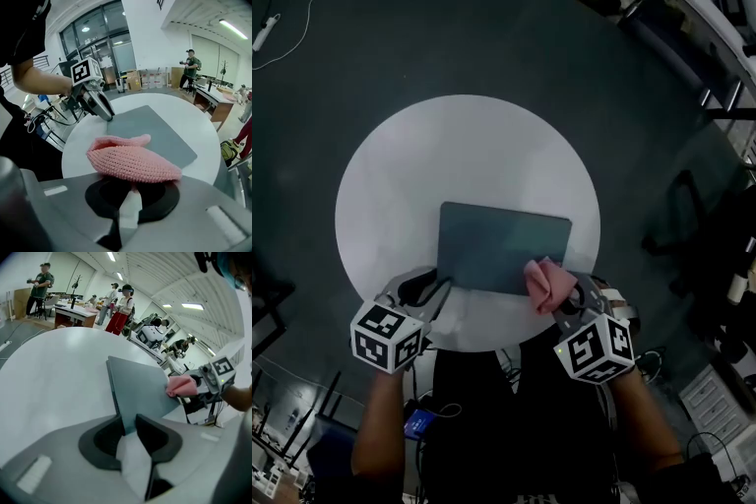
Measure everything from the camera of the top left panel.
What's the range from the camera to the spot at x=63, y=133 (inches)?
70.9 in.
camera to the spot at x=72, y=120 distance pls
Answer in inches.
90.3 in.
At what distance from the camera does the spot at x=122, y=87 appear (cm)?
290.5 cm.
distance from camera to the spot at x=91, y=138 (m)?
0.223 m.
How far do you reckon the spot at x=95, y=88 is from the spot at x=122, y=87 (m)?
3.059 m.
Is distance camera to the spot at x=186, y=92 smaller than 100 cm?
No.
